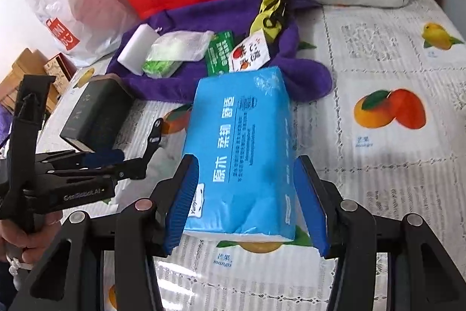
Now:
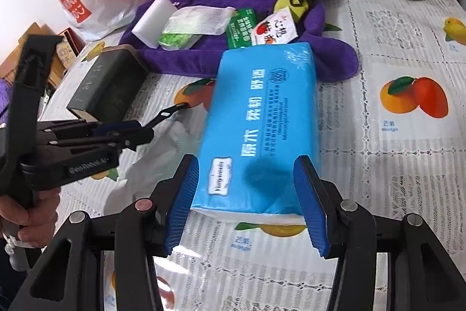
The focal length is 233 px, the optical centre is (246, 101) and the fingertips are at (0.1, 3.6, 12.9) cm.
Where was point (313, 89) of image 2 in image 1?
[285, 112]
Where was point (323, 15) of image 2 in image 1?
[296, 35]
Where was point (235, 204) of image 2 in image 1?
[208, 226]
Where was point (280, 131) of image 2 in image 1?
[247, 157]
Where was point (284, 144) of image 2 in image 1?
[251, 169]
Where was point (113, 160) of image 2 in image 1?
[108, 191]
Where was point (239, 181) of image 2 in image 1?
[211, 204]
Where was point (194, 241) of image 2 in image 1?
[180, 258]
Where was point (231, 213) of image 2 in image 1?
[207, 233]
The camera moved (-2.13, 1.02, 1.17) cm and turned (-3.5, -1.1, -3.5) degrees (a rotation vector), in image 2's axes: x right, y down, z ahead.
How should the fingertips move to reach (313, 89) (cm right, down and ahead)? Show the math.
Same point in image 1: (285, 112)
Lens distortion: too large to triangulate
Depth by eye: about 17.9 cm
Right of the camera: about 5.4 cm
Down from the camera: about -1.0 cm
Offset = (right, down, depth) - fingertips = (5.4, -1.0, 17.9) - (0.1, 3.6, 12.9) = (5.3, -4.6, 5.0) cm
Between the fingers? no
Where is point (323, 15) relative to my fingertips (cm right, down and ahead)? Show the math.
Same point in image 1: (296, 35)
Lens distortion: too large to triangulate
Depth by eye: about 26.9 cm
Right of the camera: about 9.8 cm
Down from the camera: about -10.9 cm
Offset = (right, down, depth) - fingertips = (9.8, -10.9, 26.9) - (0.1, 3.6, 12.9) = (9.7, -14.5, 14.0) cm
Between the fingers? no
